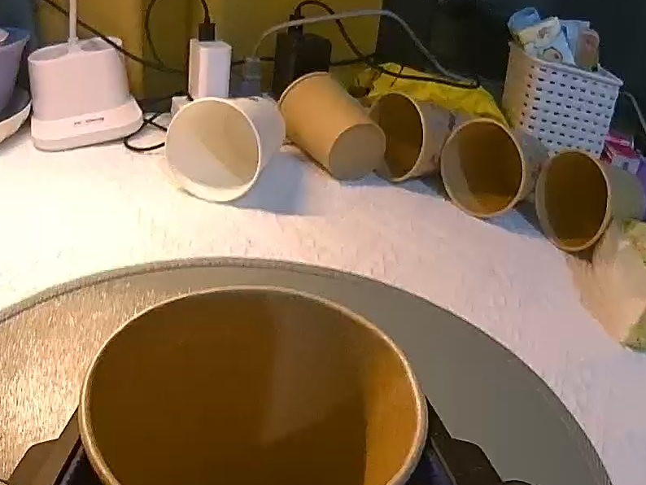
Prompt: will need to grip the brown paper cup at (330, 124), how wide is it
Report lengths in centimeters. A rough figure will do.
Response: Roughly 6 centimeters.

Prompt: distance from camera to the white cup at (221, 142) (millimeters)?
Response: Roughly 336 millimeters.

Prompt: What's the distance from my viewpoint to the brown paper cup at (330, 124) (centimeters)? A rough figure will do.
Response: Roughly 37 centimeters.

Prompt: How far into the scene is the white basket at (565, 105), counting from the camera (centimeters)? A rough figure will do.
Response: Roughly 37 centimeters.

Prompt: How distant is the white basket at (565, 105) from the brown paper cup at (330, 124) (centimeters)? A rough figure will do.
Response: Roughly 23 centimeters.

